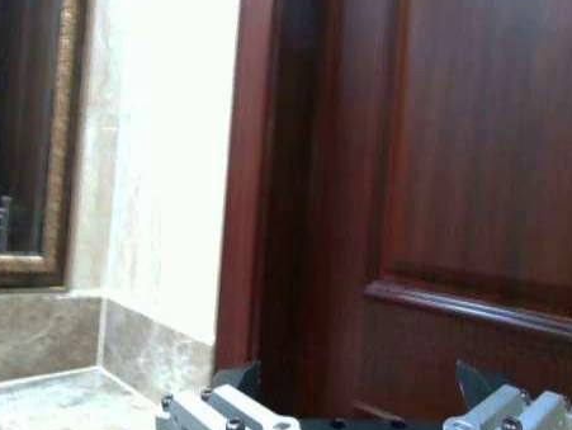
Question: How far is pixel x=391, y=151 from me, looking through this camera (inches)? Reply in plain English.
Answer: Pixel x=391, y=151 lies at roughly 23.5in from the camera.

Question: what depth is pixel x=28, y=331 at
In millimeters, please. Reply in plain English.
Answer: Measured from the camera, pixel x=28, y=331 is 816mm away.

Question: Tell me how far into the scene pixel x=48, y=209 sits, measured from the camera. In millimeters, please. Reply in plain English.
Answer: Relative to the camera, pixel x=48, y=209 sits at a depth of 823mm.

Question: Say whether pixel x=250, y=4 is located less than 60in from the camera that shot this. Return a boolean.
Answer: True

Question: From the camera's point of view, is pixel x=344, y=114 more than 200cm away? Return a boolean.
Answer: False

